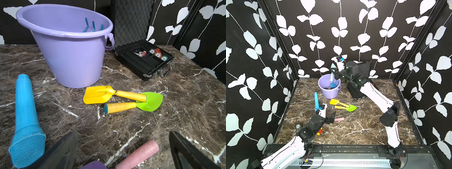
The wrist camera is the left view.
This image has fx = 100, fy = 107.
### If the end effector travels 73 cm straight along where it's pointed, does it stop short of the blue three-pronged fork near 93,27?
no

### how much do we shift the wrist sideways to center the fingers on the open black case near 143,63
right by 4.1 in

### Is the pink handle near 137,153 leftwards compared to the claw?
no

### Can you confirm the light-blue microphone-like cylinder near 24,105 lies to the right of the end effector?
no

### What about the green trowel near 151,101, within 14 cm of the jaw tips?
no

